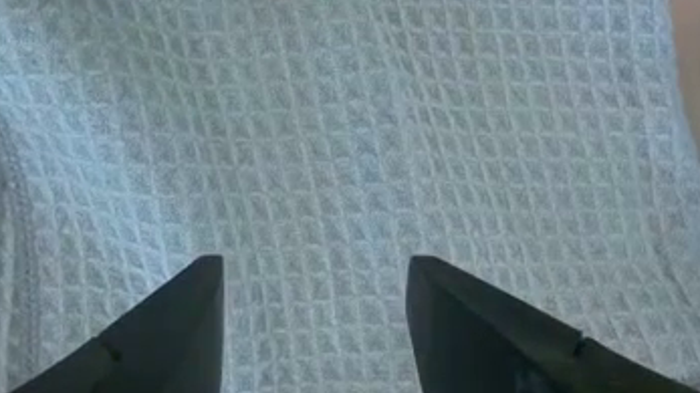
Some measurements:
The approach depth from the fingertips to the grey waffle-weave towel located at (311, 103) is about 3.6 inches.
